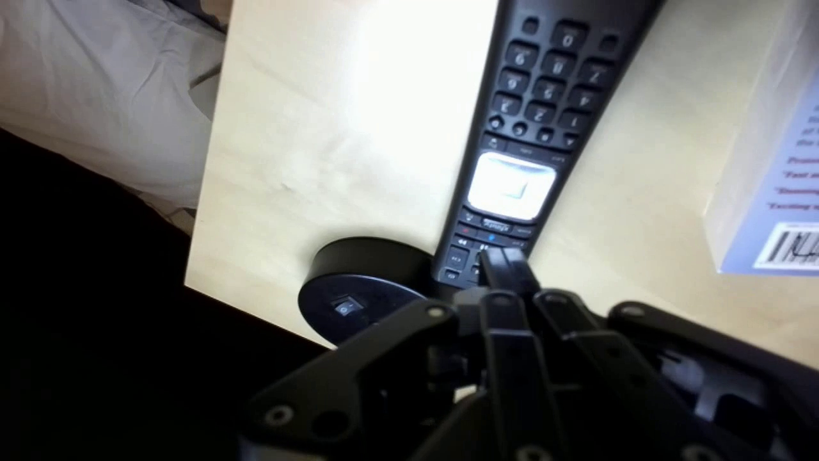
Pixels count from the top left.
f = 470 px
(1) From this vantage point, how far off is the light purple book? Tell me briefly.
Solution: Roughly 7.4 inches from the viewpoint.
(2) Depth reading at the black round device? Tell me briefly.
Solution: Roughly 11.5 inches from the viewpoint.
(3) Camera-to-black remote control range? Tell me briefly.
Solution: Roughly 6.4 inches.
